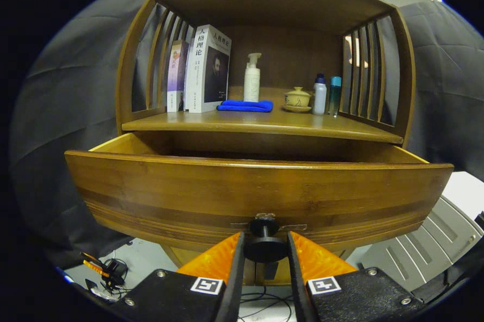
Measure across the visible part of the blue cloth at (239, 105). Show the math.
Physical span: about 14.2 cm
Endpoints: (218, 105), (273, 106)
Apparent span = sqrt((273 - 218)^2 + (106 - 105)^2) = 55 px
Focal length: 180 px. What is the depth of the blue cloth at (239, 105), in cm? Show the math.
Distance from the camera = focal length * physical span / apparent span = 180 * 14.2 / 55 = 46.5 cm
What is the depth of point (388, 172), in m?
0.147
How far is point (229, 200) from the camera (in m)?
0.153
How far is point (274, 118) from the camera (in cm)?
33.2
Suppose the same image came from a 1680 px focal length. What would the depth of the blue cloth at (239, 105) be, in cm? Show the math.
Distance from the camera = focal length * physical span / apparent span = 1680 * 14.2 / 55 = 433.7 cm
